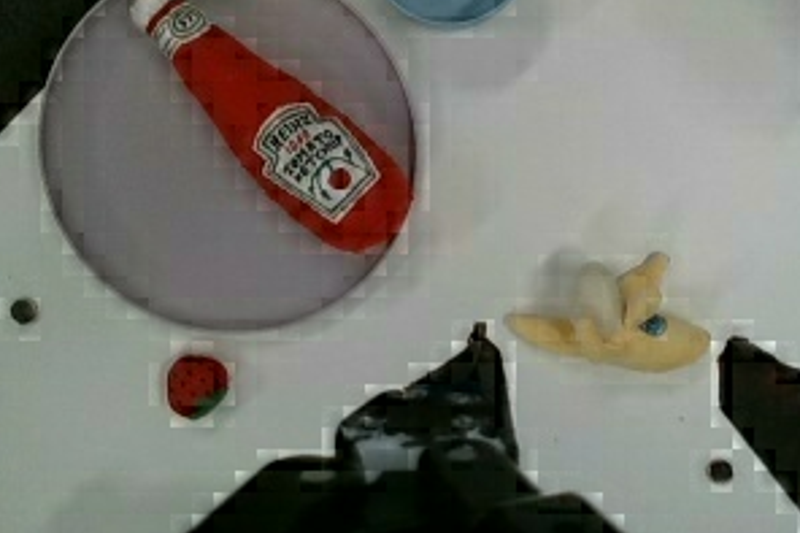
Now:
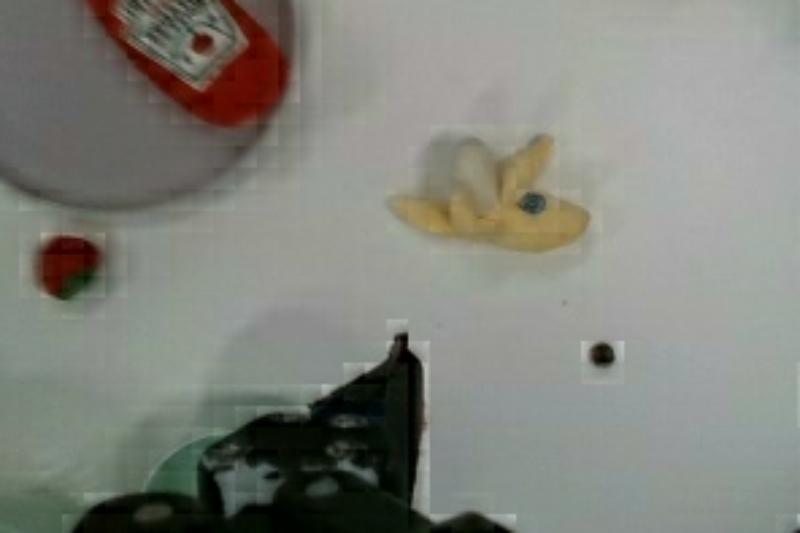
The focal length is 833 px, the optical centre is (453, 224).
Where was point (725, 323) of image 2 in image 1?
[577, 170]
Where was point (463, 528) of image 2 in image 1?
on the gripper
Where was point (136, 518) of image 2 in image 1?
on the gripper
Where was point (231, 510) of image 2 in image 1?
on the gripper
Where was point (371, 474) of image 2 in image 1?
on the gripper
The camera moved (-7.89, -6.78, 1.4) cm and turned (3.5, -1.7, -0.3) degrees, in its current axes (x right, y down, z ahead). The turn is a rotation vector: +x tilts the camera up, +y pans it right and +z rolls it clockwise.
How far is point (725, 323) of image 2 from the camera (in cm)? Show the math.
In image 1: (577, 170)
Lens distortion: small
Without the rotation = (577, 170) rotated by (-3.5, 1.7, 0.3) degrees = (602, 222)
Disparity in x = 602 − 725 = -123 px
Pixels from centre = 602 − 453 = 149 px
Depth = (focal length × move right − pixels from centre × move ahead) ÷ disparity = (833 × (-7.89) − 149 × 1.4) ÷ (-123) = (-6572.37 − 208.6) ÷ (-123) = -6780.97 ÷ (-123) = 55.1 cm
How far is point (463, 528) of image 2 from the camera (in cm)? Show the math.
In image 1: it moves with the camera, so can't triangulate
Depth ≈ 8.5 cm
